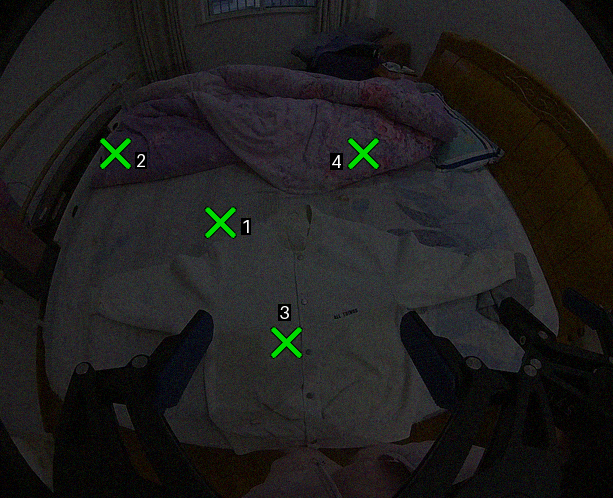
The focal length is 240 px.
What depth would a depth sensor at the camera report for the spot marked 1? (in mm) 700 mm.
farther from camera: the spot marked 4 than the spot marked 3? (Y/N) Y.
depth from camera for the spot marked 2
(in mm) 741 mm.
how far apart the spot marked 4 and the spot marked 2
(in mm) 1062 mm.
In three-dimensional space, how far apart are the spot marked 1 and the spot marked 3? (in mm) 411 mm.
